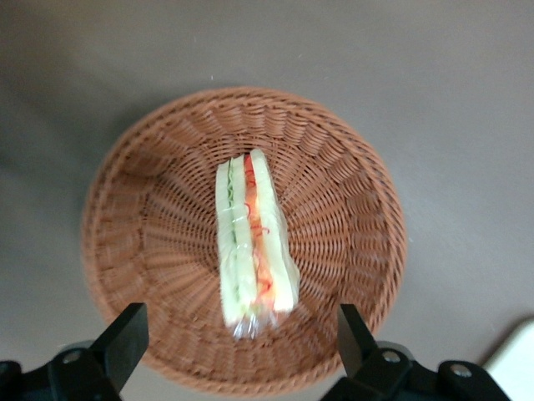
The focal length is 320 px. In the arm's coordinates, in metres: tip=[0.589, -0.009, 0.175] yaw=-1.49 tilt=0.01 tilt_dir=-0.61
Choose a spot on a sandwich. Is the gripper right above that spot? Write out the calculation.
Sandwich: pixel (250, 242)
Where the gripper would land: (250, 262)
Gap right in the image ≈ -0.001 m
Gap up in the image ≈ 0.012 m
Image right, in the arm's axes = (cos(yaw), sin(yaw)) = (cos(-1.49), sin(-1.49)) = (0.081, -0.997)
Image up, in the arm's axes = (-sin(yaw), cos(yaw)) = (0.997, 0.081)
Move = gap right × image right + gap up × image up = -0.001 × (0.081, -0.997) + 0.012 × (0.997, 0.081) = (0.012, 0.002) m
Target = tip + move = (0.589, -0.009) + (0.012, 0.002) = (0.601, -0.007) m
Length of the move = √(0.012² + 0.002²) = 0.012 m
Lined up (within 0.02 m)? 0.012 < 0.02, so yes
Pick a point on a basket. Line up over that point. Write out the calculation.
Basket: pixel (117, 217)
Where the gripper would land: (250, 262)
Gap right in the image ≈ -0.129 m
Gap up in the image ≈ 0.019 m
Image right, in the arm's axes = (cos(yaw), sin(yaw)) = (cos(-1.49), sin(-1.49)) = (0.081, -0.997)
Image up, in the arm's axes = (-sin(yaw), cos(yaw)) = (0.997, 0.081)
Move = gap right × image right + gap up × image up = -0.129 × (0.081, -0.997) + 0.019 × (0.997, 0.081) = (0.008, 0.130) m
Target = tip + move = (0.589, -0.009) + (0.008, 0.130) = (0.597, 0.121) m
Length of the move = √(0.008² + 0.130²) = 0.130 m
Lined up already (within 0.02 m)? 0.130 ≥ 0.02, so no
